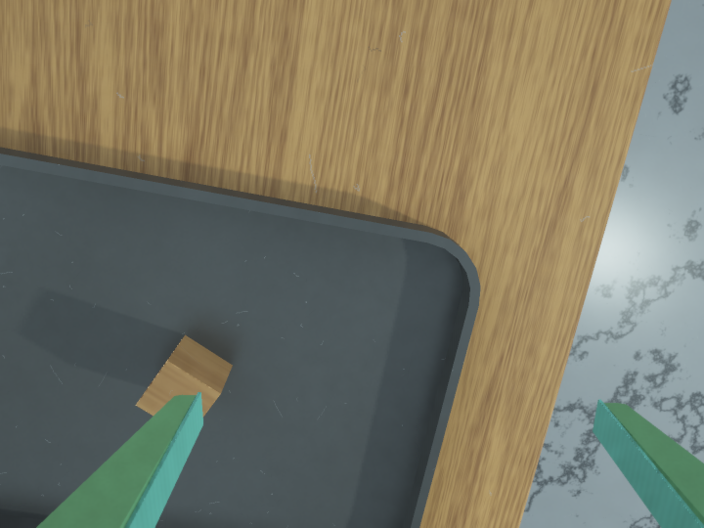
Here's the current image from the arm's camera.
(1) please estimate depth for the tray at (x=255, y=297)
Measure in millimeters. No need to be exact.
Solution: Approximately 252 mm.
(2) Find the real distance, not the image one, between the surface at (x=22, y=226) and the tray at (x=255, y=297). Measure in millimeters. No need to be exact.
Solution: Approximately 109 mm.
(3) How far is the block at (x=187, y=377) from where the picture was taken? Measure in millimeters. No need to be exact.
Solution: Approximately 231 mm.
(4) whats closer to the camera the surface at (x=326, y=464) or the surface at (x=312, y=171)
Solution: The surface at (x=312, y=171).
